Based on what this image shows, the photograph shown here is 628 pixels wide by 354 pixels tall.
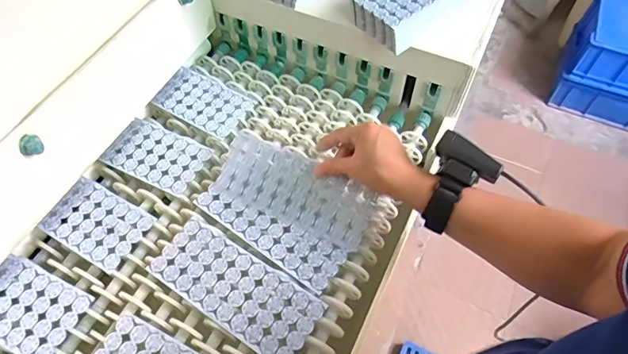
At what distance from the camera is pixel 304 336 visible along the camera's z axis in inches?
18.69

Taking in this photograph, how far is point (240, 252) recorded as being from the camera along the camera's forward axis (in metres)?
0.529

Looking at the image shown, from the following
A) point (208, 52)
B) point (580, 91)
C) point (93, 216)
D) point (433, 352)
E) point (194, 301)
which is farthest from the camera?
point (580, 91)

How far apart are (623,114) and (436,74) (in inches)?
57.02

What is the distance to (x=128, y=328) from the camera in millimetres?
483

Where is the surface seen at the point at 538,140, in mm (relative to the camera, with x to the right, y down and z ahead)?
(908, -146, 1794)

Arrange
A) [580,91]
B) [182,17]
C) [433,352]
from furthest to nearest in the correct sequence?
[580,91], [433,352], [182,17]

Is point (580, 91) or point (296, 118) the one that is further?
point (580, 91)

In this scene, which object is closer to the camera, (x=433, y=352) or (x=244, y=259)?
(x=244, y=259)

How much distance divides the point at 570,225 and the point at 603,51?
1.417 m

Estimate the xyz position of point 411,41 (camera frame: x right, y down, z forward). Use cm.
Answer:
(12.8, -17.8, 58.4)

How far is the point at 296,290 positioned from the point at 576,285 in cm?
28.0

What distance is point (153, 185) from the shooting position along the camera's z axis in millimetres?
583

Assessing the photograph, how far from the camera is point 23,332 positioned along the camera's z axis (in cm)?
48.1

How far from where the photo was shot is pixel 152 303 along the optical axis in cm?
51.9

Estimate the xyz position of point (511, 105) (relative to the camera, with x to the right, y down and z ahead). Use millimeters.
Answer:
(811, -295, 1826)

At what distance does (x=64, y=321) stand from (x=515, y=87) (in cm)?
182.1

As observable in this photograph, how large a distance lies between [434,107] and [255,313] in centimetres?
39.2

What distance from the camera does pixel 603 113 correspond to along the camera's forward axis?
1.711 m

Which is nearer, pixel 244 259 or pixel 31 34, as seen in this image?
pixel 244 259

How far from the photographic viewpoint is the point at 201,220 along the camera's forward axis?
0.555 meters

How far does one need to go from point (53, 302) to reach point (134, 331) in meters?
0.103

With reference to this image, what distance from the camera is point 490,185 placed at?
479 mm
